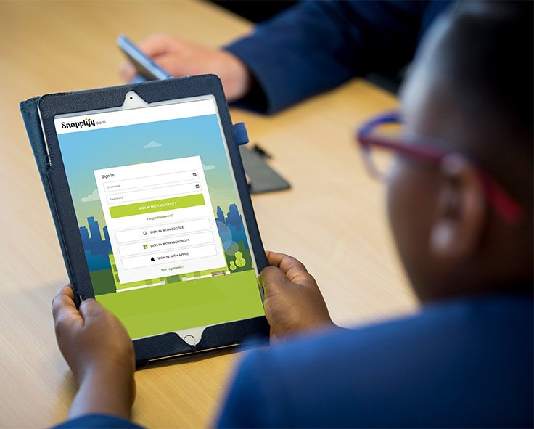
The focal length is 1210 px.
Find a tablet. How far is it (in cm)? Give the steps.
Position in the image: (157, 213)
Opposite edges: (107, 88), (211, 348)
Span in the image = √((211 - 107)² + (348 - 88)²) = 280 px
Real span ≈ 23.9 cm
Depth = focal length × real span / span in the image = 1210 × 23.9 / 280 = 103.3 cm
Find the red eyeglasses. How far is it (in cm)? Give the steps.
Position in the image: (427, 157)
Opposite edges: (359, 129), (523, 210)
Span in the image = √((523 - 359)² + (210 - 129)²) = 183 px
Real span ≈ 12.0 cm
Depth = focal length × real span / span in the image = 1210 × 12.0 / 183 = 79.3 cm
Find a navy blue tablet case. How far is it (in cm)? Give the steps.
Position in the image: (68, 214)
Opposite edges: (79, 92), (218, 347)
Span in the image = √((218 - 79)² + (347 - 92)²) = 290 px
Real span ≈ 24.8 cm
Depth = focal length × real span / span in the image = 1210 × 24.8 / 290 = 103.5 cm
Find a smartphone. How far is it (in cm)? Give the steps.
Position in the image: (141, 62)
Opposite edges: (117, 38), (158, 79)
Span in the image = √((158 - 117)² + (79 - 38)²) = 58 px
Real span ≈ 6.5 cm
Depth = focal length × real span / span in the image = 1210 × 6.5 / 58 = 135.6 cm
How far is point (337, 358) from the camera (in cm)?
77.8
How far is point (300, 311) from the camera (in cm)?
101.7
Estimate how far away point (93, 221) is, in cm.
102.2
